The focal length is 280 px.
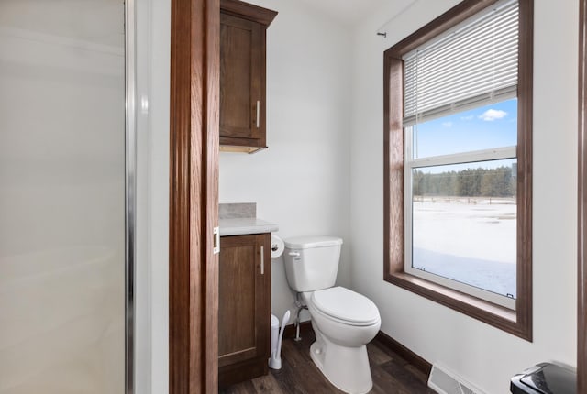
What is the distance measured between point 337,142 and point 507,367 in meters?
1.68

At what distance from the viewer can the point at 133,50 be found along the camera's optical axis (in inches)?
30.6

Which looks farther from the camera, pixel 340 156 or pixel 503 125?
pixel 340 156

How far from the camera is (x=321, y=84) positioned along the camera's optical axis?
2184 mm

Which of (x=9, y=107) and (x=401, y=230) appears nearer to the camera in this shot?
(x=9, y=107)

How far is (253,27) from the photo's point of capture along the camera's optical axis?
1.64m

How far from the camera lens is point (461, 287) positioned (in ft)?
5.16

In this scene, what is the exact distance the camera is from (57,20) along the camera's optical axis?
836 millimetres

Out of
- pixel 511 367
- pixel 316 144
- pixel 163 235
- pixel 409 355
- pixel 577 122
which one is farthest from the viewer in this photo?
pixel 316 144

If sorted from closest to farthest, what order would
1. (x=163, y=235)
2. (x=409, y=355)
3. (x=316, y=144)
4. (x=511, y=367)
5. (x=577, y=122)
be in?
(x=163, y=235) < (x=577, y=122) < (x=511, y=367) < (x=409, y=355) < (x=316, y=144)

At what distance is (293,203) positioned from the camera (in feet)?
6.89

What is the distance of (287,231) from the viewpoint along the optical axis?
2078 millimetres

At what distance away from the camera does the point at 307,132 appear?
2.14 m

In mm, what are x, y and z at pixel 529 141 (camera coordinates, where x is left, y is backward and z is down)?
(-1012, -1197, -238)

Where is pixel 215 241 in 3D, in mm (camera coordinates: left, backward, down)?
(220, -783, 125)

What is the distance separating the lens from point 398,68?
6.35 ft

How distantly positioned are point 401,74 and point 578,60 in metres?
1.04

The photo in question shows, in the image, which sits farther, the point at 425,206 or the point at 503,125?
the point at 425,206

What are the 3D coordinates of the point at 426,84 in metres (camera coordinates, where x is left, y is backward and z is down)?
(-0.85, -1.78, -0.71)

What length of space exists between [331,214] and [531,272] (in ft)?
4.21

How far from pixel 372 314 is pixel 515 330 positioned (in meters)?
0.61

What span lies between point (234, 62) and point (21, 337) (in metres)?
1.49

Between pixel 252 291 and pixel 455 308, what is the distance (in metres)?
1.09
